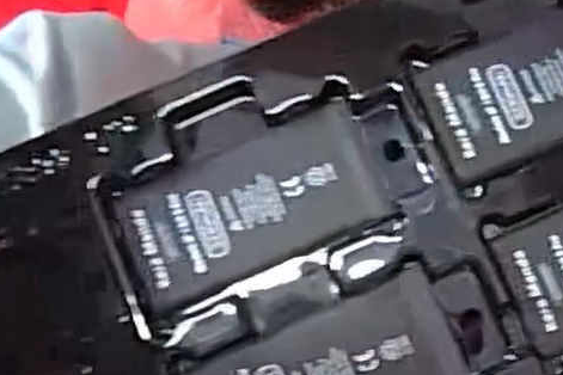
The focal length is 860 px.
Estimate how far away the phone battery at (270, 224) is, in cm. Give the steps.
Edges: (132, 270), (375, 167)
Physical size ~ 8.7 cm
Size in the image = sqrt((375 - 132)**2 + (270 - 167)**2) = 264 px
Depth = focal length * physical size / size in the image = 860 * 8.7 / 264 = 28.3 cm
